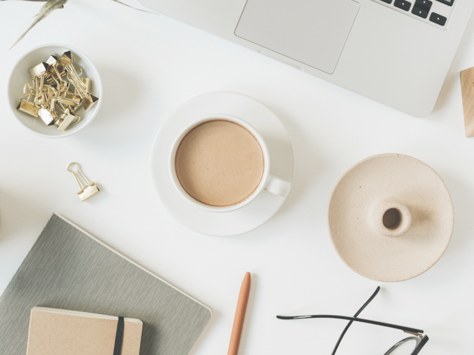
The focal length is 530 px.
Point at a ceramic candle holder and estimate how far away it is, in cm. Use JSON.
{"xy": [391, 217], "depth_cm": 53.7}
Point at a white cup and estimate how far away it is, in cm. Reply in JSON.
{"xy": [263, 183], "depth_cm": 48.8}
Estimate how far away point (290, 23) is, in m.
0.53
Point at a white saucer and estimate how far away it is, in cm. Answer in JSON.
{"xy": [261, 125], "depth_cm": 54.0}
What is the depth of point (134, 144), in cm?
56.1
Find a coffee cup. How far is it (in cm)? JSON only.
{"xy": [222, 164], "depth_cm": 51.7}
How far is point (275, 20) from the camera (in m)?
0.53
